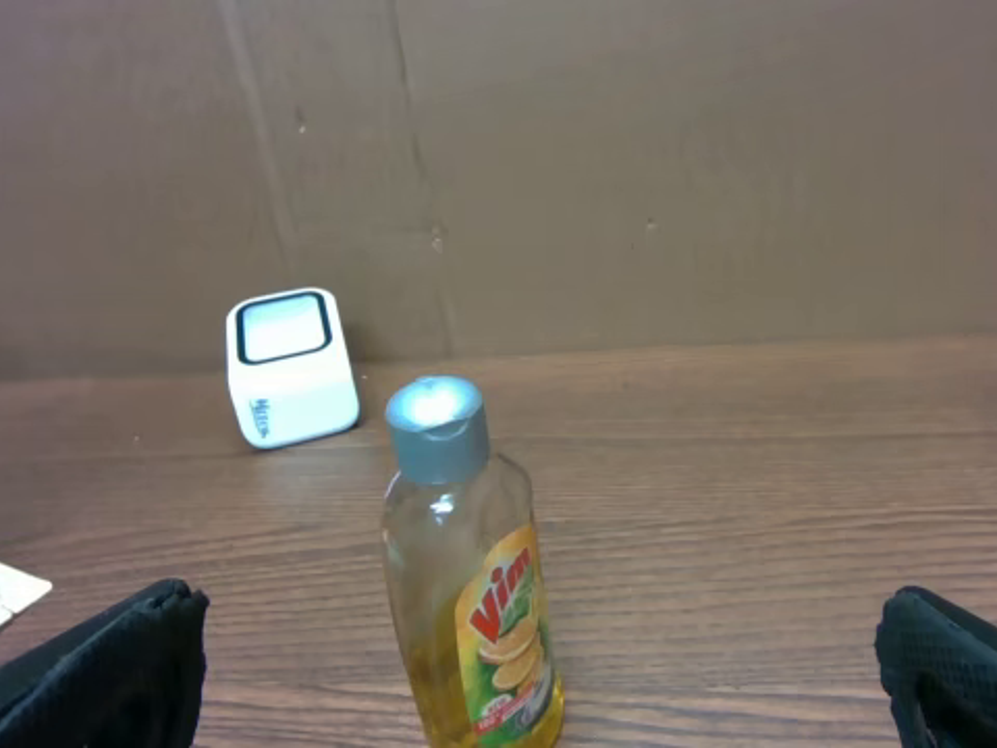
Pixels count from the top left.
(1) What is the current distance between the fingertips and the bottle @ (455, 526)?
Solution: roughly 133 mm
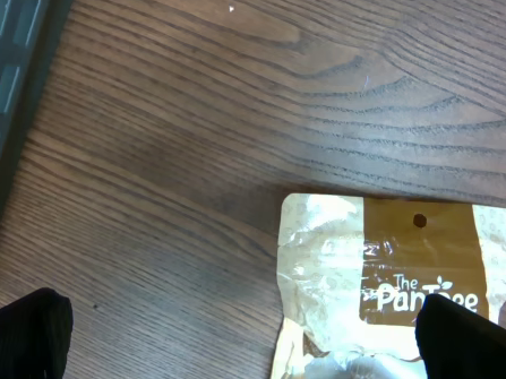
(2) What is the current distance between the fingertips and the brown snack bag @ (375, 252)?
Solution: roughly 117 mm
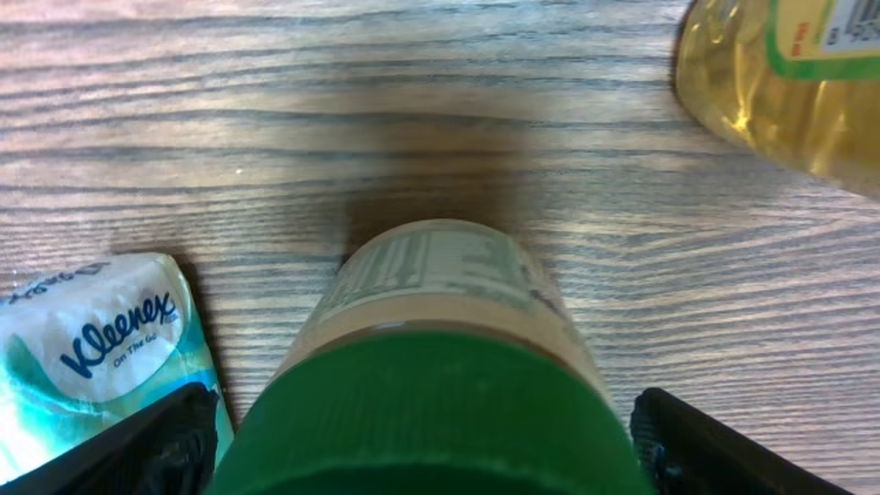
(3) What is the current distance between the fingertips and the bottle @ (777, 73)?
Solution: roughly 89 mm
